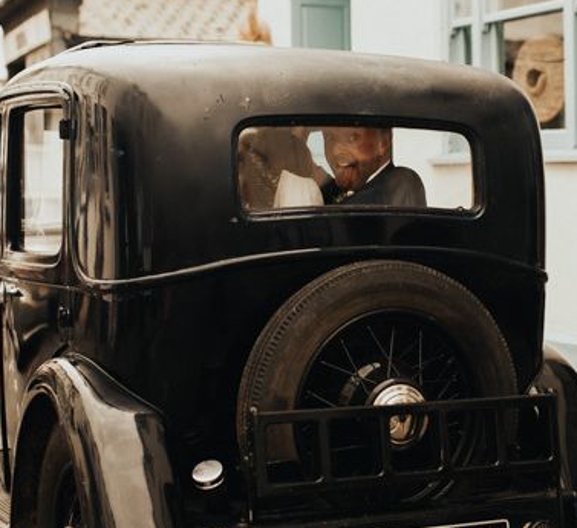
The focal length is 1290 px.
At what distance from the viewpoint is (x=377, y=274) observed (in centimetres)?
371

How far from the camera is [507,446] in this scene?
387 cm

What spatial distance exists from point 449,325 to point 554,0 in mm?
5430

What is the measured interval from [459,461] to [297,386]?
591 mm

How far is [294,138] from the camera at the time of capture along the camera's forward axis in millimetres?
4168

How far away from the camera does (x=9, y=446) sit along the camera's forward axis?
15.2 feet

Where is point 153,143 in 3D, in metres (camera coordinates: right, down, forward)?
(-0.40, -0.36, 3.84)

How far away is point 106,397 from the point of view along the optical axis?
3729mm

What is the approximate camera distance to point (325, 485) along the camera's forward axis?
3.60 meters

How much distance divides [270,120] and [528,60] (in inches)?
212

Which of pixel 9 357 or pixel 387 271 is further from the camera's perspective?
pixel 9 357

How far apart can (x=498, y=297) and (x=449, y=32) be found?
577 centimetres

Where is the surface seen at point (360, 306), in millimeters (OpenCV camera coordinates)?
(202, 120, 3684)

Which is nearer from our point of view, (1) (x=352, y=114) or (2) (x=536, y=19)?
(1) (x=352, y=114)

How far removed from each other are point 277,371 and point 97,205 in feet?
2.62

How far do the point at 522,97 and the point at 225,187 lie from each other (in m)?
1.18

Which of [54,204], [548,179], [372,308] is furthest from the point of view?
[548,179]

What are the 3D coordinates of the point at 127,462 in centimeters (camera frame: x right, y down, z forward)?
(-44, 55, 357)

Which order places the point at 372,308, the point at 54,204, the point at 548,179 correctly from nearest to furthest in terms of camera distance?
the point at 372,308, the point at 54,204, the point at 548,179

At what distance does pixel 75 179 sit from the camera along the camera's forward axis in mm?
4029

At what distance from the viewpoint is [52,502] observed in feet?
12.9

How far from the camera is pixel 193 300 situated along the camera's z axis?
3.83 m

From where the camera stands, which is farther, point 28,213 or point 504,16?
point 504,16
